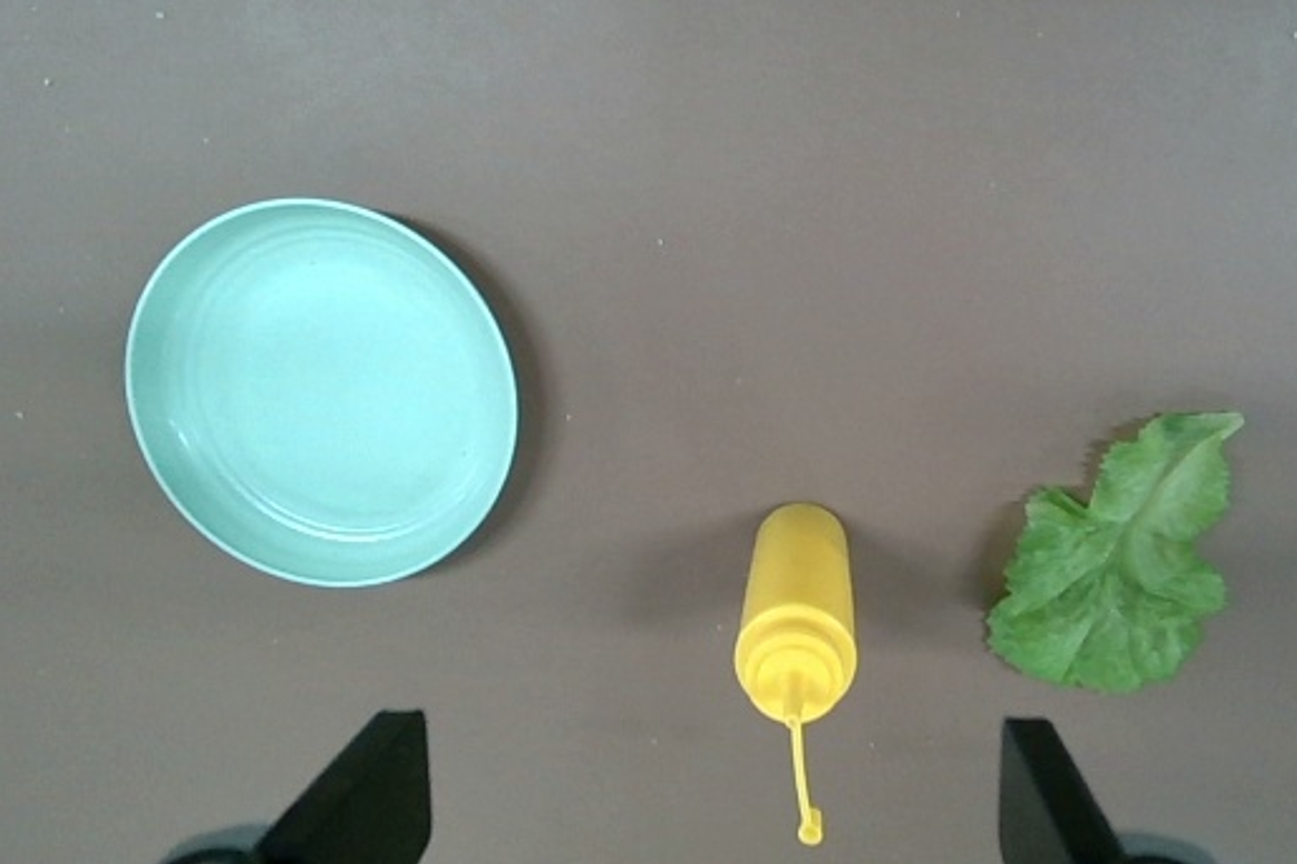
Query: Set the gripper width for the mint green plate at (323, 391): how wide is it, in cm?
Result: Looks like 20cm.
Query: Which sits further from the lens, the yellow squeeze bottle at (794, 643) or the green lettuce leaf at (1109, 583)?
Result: I think the green lettuce leaf.
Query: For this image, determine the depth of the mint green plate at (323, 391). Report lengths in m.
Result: Around 0.50m.
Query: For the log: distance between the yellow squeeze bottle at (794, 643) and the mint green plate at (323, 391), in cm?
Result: Estimated: 31cm.
